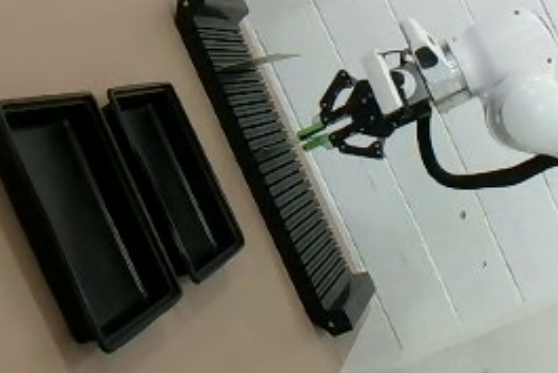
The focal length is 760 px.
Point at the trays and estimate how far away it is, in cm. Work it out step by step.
Pixel: (81, 216)
Endpoints: (30, 99), (136, 333)
Size in pixels = √((136 - 30)² + (333 - 99)²) = 257 px
Actual size ≈ 19.2 cm
Depth = focal length × actual size / size in pixels = 760 × 19.2 / 257 = 56.8 cm
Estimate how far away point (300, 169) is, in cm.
110.1
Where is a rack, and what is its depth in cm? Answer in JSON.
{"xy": [266, 152], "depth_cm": 98.9}
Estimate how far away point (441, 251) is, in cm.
211.1
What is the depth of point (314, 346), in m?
0.922
